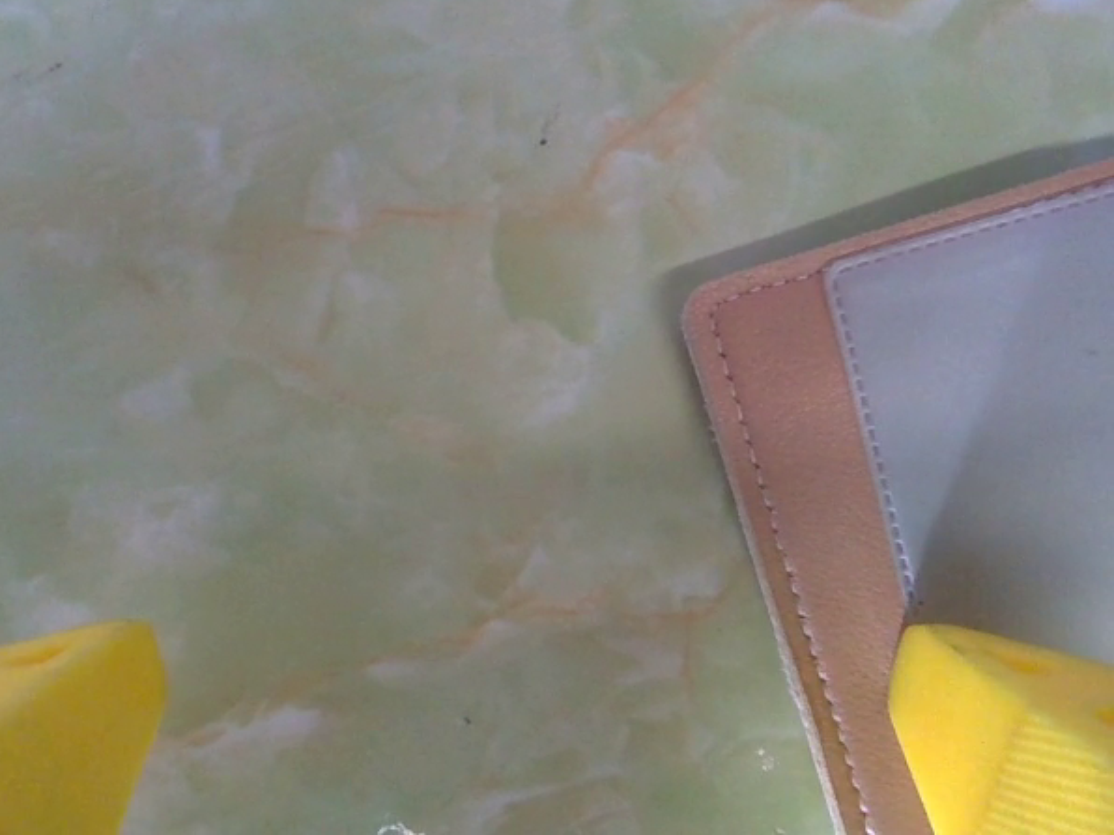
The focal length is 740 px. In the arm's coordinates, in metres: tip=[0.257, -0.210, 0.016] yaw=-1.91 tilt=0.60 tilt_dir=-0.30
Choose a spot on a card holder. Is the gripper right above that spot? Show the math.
Card holder: pixel (909, 378)
Going straight down, the gripper lands at: (525, 608)
Gap right in the image ≈ 0.051 m
Gap up in the image ≈ 0.031 m
Image right, in the arm's axes = (cos(yaw), sin(yaw)) = (cos(-1.91), sin(-1.91)) = (-0.333, -0.943)
Image up, in the arm's axes = (-sin(yaw), cos(yaw)) = (0.943, -0.333)
Move = gap right × image right + gap up × image up = 0.051 × (-0.333, -0.943) + 0.031 × (0.943, -0.333) = (0.012, -0.058) m
Target = tip + move = (0.257, -0.210) + (0.012, -0.058) = (0.269, -0.268) m
Length of the move = √(0.012² + (-0.058)²) = 0.059 m
Lined up (within 0.02 m)? 0.059 ≥ 0.02, so no
